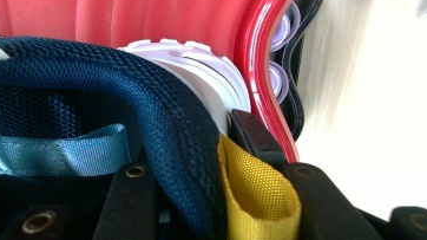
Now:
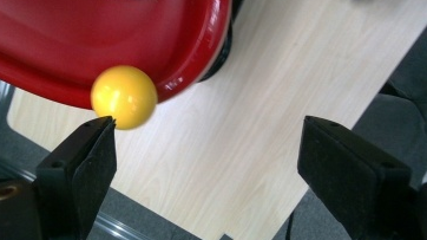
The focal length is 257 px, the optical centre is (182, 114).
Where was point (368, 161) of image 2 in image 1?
on the gripper
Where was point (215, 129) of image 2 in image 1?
hidden
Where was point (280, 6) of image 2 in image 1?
[342, 47]
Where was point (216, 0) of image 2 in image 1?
moved
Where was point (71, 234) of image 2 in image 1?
on the gripper
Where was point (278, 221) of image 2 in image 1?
out of view
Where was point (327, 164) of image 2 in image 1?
on the gripper
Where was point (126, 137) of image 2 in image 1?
hidden
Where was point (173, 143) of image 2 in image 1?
hidden
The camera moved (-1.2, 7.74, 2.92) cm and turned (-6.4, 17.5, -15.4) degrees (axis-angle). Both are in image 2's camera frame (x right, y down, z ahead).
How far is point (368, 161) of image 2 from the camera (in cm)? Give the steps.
In image 1: it moves with the camera, so can't triangulate
Estimated depth: about 6.6 cm
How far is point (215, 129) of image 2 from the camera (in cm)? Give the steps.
In image 1: hidden, so can't triangulate
Estimated depth: about 46.6 cm
